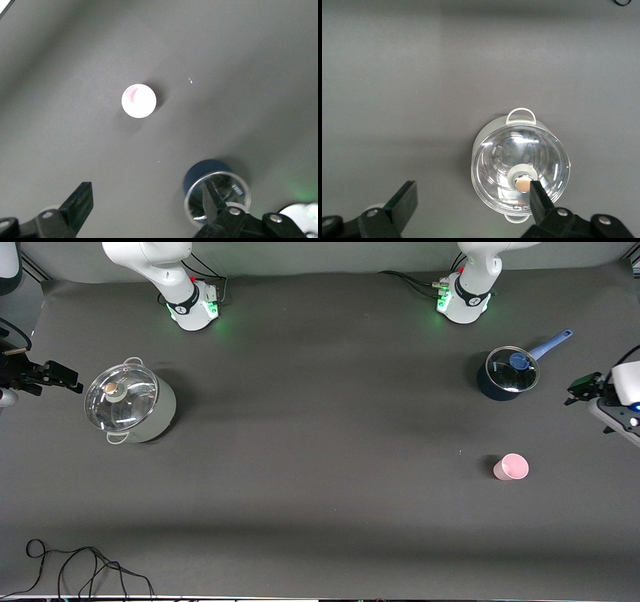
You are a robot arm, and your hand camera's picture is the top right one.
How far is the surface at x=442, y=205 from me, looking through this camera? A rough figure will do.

0.63 m

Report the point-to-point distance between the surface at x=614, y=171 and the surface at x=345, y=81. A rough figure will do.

0.86 m

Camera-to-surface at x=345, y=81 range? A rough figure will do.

0.56 m

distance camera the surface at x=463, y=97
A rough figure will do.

0.56 m

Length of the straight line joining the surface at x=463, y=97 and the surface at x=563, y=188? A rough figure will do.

0.36 m

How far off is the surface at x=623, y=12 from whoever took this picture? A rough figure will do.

0.52 m

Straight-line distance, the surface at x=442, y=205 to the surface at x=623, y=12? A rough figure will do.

0.78 m

